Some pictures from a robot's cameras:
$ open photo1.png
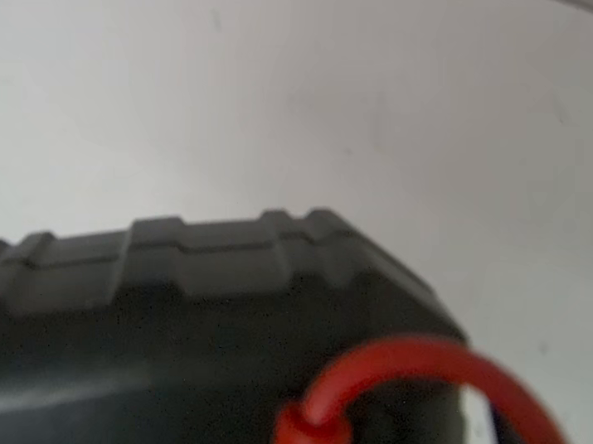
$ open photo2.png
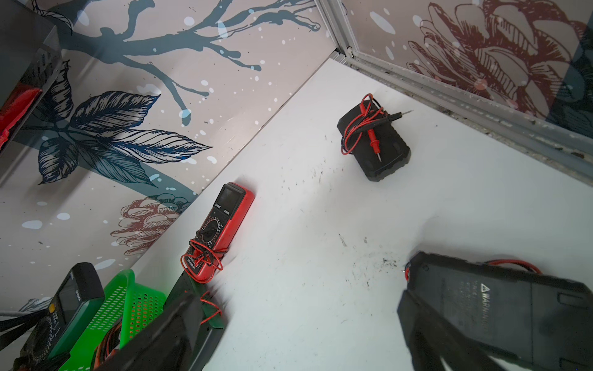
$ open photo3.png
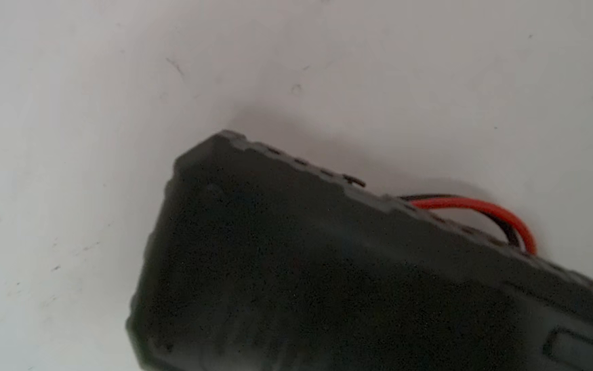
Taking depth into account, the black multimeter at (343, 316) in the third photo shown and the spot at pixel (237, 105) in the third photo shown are 8.3 cm apart.
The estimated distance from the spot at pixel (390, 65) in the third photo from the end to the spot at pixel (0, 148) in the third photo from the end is 19.4 cm.
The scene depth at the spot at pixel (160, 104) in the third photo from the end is 25.9 cm.
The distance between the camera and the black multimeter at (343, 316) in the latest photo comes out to 11.9 cm.
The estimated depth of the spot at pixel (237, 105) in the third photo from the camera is 16.6 cm.
